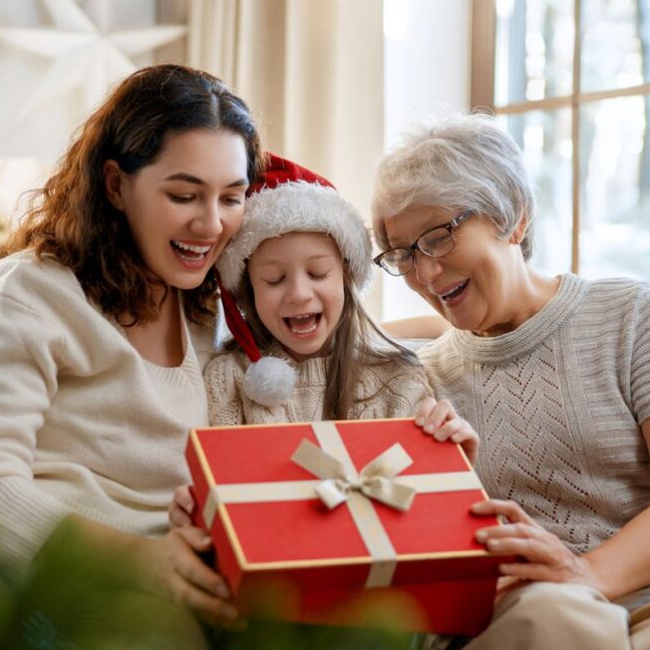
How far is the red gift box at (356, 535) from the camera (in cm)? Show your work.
Edge pixels: (197, 523), (495, 523)
Actual span ≈ 36.0 cm
Span in pixels = 495 - 197 = 298 px
Focal length ≈ 990 px
Distance from the camera = focal length · actual span / span in pixels = 990 · 36.0 / 298 = 119.6 cm
